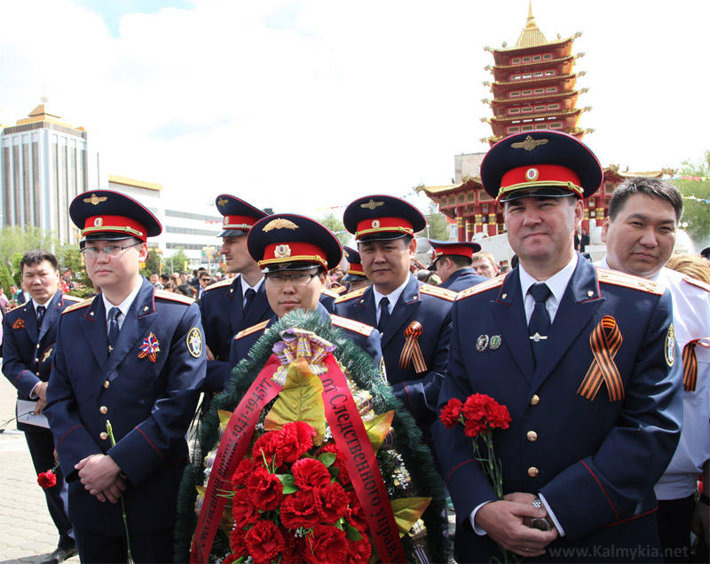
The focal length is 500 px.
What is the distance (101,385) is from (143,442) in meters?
0.38

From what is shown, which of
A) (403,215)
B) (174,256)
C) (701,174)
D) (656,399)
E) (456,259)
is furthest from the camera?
(174,256)

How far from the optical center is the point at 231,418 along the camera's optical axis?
5.95 ft

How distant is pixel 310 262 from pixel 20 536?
339cm

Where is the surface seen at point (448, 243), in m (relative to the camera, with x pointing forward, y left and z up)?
(5.62, -1.05, 0.43)

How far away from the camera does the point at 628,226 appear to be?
2414 millimetres

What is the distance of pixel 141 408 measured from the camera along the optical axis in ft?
8.29

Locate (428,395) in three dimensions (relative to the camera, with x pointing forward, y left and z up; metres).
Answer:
(2.78, -0.41, -0.63)

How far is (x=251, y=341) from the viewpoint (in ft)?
9.12

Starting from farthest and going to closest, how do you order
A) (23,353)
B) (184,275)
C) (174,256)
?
(174,256), (184,275), (23,353)

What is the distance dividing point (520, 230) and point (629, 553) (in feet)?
4.00

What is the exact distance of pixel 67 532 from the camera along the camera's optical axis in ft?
12.3

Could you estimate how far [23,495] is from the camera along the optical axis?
4.67m

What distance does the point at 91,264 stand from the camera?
267cm

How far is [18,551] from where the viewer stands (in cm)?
371

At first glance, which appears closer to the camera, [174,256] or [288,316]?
[288,316]

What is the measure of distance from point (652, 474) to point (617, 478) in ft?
0.46

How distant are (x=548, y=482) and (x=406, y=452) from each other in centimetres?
51

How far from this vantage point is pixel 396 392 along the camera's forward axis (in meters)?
2.77

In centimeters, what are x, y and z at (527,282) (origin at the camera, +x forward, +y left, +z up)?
(203, -70, 0)

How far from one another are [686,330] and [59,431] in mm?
3036

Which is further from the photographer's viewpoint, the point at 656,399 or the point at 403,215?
the point at 403,215

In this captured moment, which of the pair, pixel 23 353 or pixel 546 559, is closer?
pixel 546 559
